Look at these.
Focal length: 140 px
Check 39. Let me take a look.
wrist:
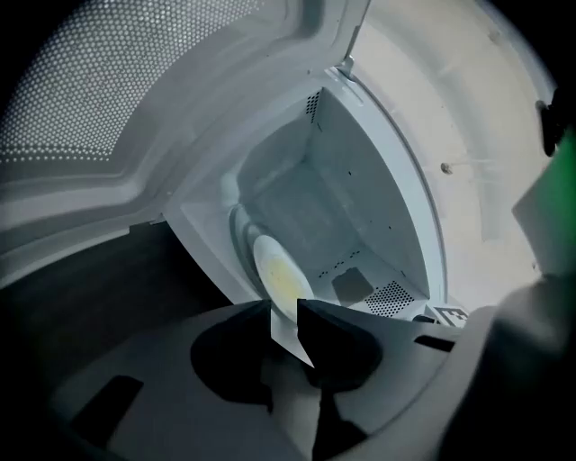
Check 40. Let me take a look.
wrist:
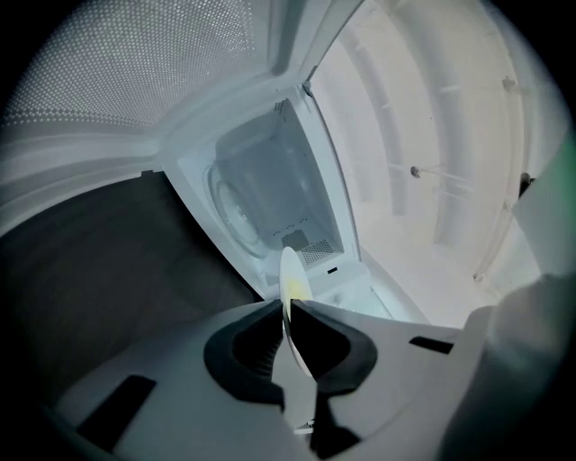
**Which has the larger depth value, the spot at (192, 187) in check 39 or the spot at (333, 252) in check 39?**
the spot at (333, 252) in check 39

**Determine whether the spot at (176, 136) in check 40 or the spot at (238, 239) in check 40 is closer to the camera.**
the spot at (176, 136) in check 40

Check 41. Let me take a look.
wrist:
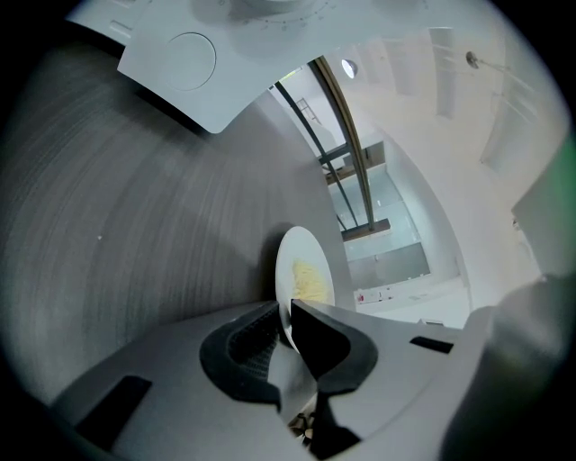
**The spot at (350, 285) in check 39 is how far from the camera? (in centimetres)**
approximately 28 cm

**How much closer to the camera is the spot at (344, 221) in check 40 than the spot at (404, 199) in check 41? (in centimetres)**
312 cm

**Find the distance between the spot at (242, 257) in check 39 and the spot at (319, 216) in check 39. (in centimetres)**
approximately 25 cm

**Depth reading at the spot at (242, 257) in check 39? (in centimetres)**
approximately 17 cm

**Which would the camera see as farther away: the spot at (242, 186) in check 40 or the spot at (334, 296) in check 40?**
the spot at (242, 186) in check 40

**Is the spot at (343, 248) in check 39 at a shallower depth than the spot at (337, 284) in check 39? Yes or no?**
no

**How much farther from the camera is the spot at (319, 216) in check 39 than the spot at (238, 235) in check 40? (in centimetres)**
10 cm

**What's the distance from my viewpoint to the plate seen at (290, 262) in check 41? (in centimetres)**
approximately 14 cm

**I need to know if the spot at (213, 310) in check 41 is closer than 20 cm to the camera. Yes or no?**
yes

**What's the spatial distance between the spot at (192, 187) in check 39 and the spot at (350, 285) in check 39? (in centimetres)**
approximately 33 cm

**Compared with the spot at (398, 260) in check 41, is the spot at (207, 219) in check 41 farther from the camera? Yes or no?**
no

